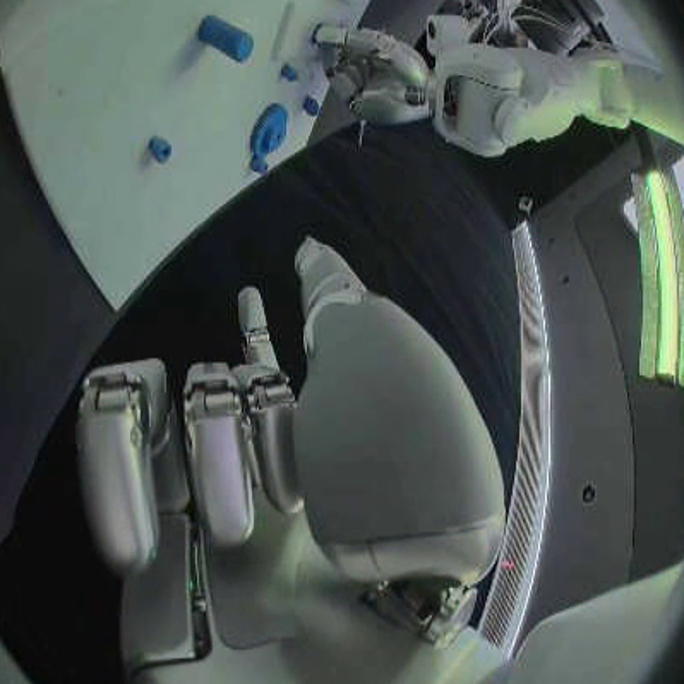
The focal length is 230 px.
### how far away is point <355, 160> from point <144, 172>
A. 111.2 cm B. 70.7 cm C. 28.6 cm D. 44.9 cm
A

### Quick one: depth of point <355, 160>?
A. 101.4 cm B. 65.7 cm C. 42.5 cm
A

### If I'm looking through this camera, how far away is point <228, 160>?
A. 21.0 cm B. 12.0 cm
A

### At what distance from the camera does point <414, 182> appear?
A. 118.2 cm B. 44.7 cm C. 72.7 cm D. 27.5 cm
A

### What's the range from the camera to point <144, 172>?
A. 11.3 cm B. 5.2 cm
A

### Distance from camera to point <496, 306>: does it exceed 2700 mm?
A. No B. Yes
A

